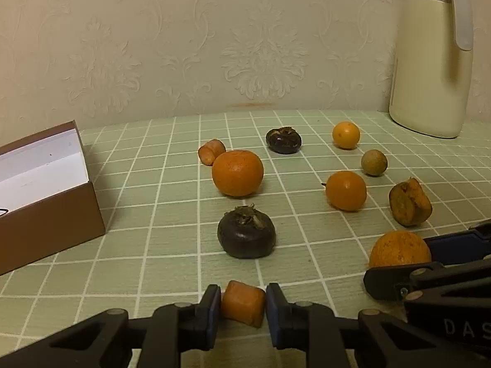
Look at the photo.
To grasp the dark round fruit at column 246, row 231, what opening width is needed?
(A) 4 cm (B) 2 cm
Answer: A
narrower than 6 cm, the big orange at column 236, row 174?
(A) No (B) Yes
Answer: B
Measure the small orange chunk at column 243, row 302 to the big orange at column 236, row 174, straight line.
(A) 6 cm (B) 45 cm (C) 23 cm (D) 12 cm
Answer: D
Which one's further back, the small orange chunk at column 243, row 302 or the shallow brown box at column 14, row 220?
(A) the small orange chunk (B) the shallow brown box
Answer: B
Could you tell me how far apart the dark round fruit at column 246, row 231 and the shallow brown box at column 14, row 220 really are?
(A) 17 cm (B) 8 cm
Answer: A
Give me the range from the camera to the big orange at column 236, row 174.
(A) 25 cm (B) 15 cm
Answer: A
